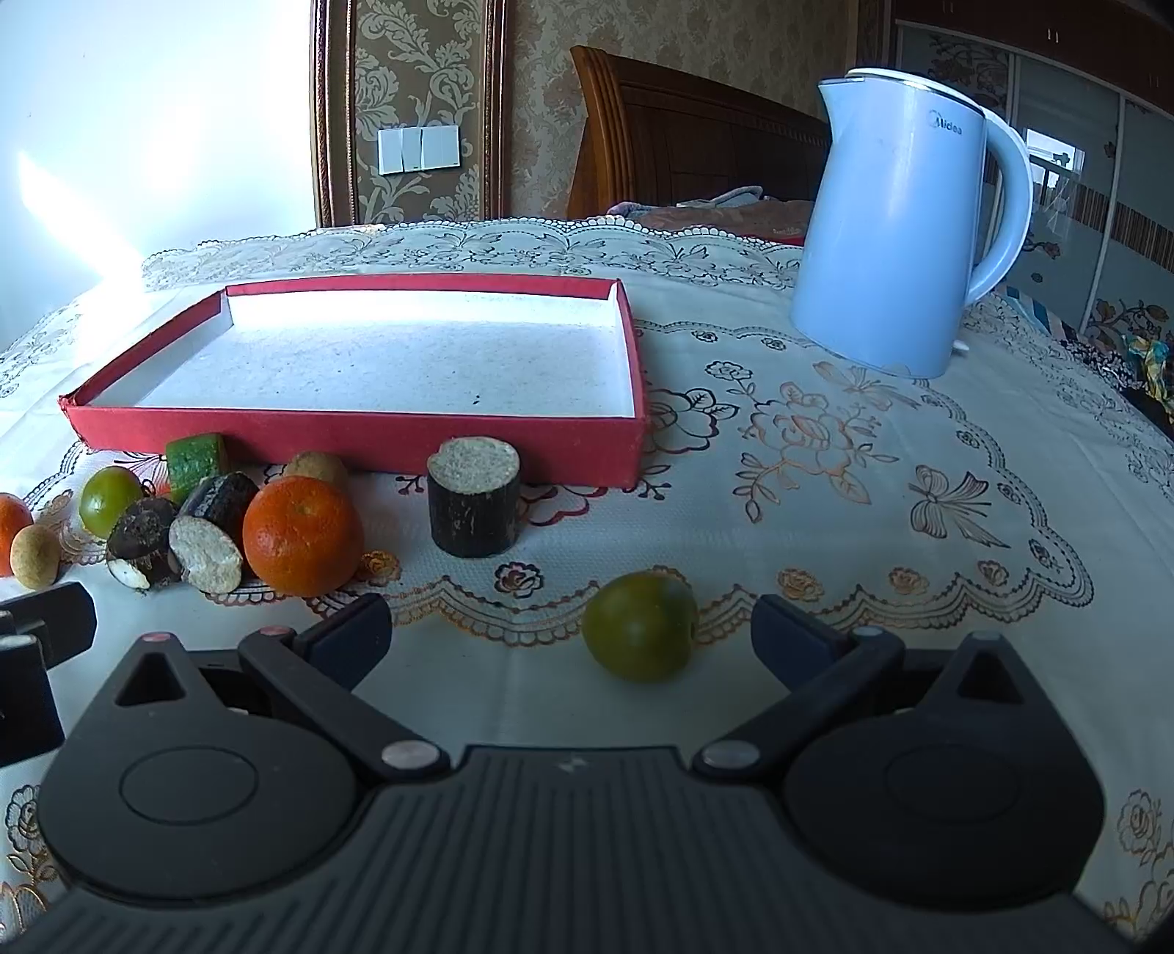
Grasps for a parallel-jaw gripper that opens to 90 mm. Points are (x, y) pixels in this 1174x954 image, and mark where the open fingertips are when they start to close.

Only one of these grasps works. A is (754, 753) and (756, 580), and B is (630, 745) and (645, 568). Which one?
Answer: B

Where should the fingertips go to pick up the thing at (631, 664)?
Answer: [[535, 656], [732, 632]]

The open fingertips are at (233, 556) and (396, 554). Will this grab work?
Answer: No

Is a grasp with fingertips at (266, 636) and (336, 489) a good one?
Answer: Yes

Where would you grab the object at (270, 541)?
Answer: [[248, 647], [374, 485]]

